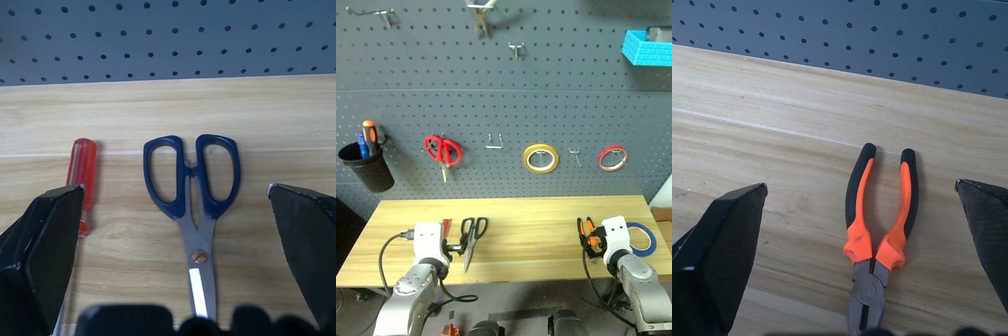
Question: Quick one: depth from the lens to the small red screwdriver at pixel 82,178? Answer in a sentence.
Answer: The small red screwdriver at pixel 82,178 sits 0.217m from the camera.

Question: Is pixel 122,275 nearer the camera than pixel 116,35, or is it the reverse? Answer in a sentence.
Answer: Between pixel 122,275 and pixel 116,35, the lens is nearest to pixel 122,275.

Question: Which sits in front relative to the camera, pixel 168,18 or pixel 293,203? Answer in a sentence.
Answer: In this photo, of pixel 168,18 and pixel 293,203, the one closer to the camera is pixel 293,203.

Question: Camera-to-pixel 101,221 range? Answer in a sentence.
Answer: Seen from the camera, pixel 101,221 lies at a depth of 0.216m.

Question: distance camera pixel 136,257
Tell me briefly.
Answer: The camera is separated from pixel 136,257 by 0.200m.

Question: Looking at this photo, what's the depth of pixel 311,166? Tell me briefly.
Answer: Pixel 311,166 has a depth from the camera of 0.230m.

